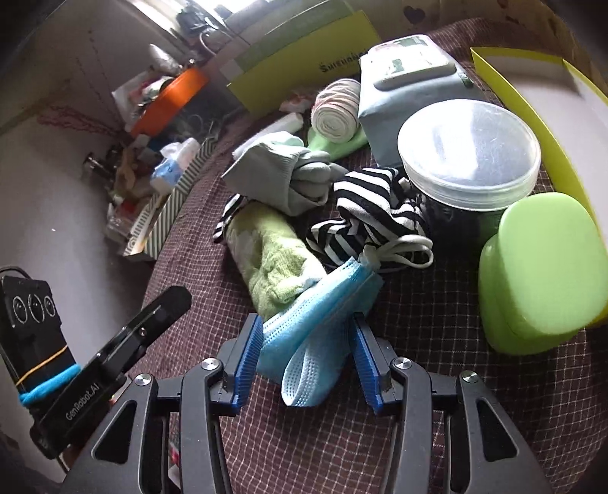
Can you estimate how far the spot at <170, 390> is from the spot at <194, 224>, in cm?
about 29.9 centimetres
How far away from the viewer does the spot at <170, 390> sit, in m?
about 0.064 metres
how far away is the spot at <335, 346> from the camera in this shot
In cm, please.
about 11.2 centimetres
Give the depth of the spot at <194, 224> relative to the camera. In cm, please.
about 32.2 centimetres
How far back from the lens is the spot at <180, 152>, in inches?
about 18.4 inches
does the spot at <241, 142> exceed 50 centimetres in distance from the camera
no
